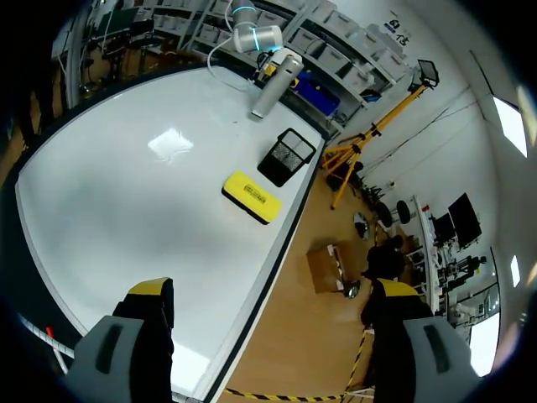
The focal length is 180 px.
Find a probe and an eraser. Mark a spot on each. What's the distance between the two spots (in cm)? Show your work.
Probe: at (271, 83), depth ~ 36.0 cm
Eraser: at (252, 196), depth ~ 31.3 cm
Gap in the image plane ~ 28.5 cm
Depth gap = 36.0 - 31.3 = 4.7 cm
Total distance = sqrt(gap in the image plane**2 + depth gap**2) = sqrt(28.5**2 + 4.7**2) = 28.9 cm
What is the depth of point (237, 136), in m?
0.408
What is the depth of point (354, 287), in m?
1.395
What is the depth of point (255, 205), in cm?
31.0
